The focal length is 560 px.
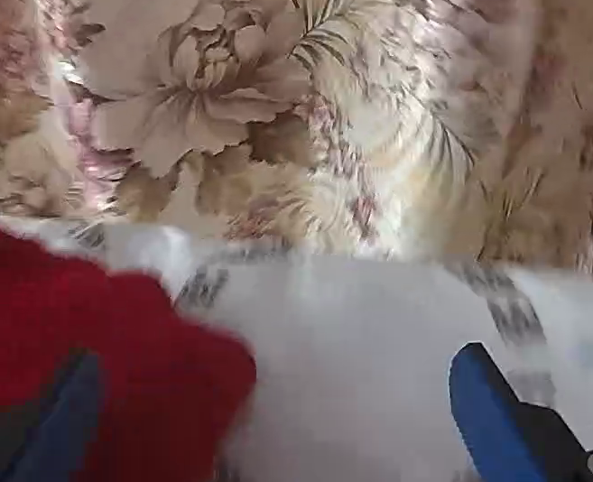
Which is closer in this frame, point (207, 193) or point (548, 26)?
point (548, 26)

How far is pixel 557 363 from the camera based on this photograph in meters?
0.214

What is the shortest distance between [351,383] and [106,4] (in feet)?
0.873

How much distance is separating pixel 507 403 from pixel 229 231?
42.1 cm

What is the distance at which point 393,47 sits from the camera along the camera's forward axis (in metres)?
0.314

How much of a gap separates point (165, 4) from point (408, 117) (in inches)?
6.80

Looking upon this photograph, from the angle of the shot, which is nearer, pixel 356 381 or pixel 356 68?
pixel 356 381

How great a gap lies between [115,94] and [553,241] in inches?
16.95

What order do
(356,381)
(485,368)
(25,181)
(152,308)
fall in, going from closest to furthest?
(485,368) < (152,308) < (356,381) < (25,181)

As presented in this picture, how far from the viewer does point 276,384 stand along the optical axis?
0.685ft

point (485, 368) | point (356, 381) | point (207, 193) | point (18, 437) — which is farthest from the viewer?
point (207, 193)

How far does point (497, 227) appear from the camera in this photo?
524mm

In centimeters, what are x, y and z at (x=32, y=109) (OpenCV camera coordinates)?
(-26.6, -13.0, 50.5)

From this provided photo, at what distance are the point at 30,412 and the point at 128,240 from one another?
0.180m

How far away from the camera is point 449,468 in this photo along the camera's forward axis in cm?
18.5

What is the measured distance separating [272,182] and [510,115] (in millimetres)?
228

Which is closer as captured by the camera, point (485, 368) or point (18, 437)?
point (18, 437)

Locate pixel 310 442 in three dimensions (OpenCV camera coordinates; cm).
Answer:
(0.5, 7.3, 19.4)

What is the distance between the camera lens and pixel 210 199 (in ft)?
1.517

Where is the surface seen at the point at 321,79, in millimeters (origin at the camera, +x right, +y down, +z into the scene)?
(20, -123, 413)

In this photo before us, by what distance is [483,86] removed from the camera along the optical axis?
0.974 ft

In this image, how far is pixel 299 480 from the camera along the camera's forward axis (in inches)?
7.22

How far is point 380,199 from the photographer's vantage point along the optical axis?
0.393 meters
